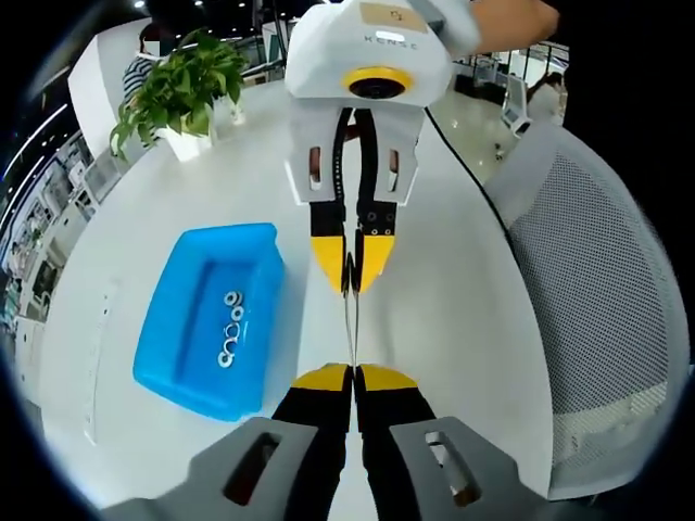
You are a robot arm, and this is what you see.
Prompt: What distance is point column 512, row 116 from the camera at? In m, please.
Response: Roughly 1.413 meters.

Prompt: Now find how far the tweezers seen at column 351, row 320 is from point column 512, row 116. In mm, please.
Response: Roughly 2356 millimeters.

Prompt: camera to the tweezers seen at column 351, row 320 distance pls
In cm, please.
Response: Roughly 19.4 centimeters.

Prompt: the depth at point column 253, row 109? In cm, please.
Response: Roughly 67.4 centimeters.

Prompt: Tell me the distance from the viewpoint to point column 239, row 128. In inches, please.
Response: Roughly 21.1 inches.

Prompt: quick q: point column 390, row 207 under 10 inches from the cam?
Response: Yes.

